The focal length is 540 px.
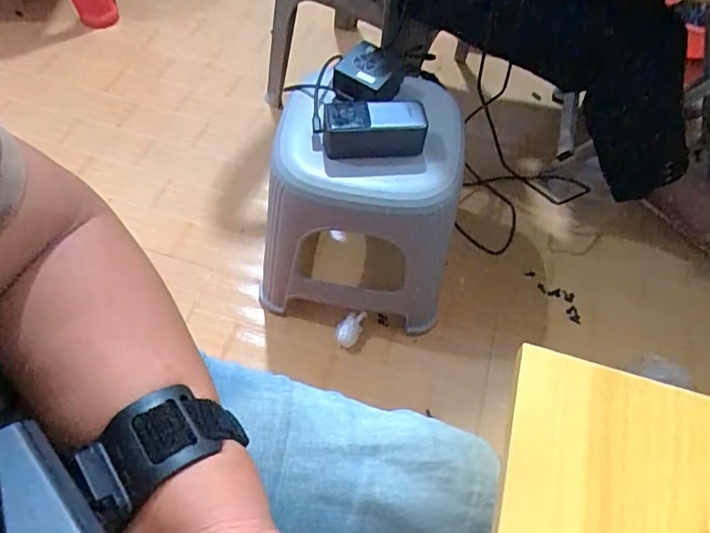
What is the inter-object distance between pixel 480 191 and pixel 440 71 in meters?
0.48

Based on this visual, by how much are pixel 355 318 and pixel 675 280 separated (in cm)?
58.8

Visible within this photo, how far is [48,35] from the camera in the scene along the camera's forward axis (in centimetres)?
129.8

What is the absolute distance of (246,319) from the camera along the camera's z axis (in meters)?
0.90

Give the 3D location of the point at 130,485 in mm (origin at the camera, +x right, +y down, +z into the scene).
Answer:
(-89, 86, 211)

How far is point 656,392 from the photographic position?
333 millimetres

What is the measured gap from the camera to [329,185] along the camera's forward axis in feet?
2.26

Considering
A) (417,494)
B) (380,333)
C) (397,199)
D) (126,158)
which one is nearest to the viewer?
(417,494)

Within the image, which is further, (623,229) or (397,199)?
(623,229)

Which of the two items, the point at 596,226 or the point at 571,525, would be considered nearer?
the point at 571,525

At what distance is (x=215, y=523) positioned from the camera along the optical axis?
0.646 feet

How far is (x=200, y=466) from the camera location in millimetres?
211

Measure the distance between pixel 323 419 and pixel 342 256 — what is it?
615mm

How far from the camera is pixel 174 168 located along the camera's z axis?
1075mm

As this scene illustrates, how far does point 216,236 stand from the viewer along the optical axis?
1006 millimetres

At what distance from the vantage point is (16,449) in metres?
0.21

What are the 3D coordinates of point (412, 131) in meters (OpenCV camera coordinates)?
(0.075, -0.174, 0.694)

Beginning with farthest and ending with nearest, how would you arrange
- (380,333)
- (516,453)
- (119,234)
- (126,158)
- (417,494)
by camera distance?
(126,158) > (380,333) > (417,494) > (516,453) > (119,234)

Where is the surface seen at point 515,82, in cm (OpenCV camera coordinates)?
(35.2, -40.3, 117.3)

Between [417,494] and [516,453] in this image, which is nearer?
[516,453]

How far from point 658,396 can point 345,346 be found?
58.2 centimetres

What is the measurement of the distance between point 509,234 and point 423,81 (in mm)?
355

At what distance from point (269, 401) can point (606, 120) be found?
850mm
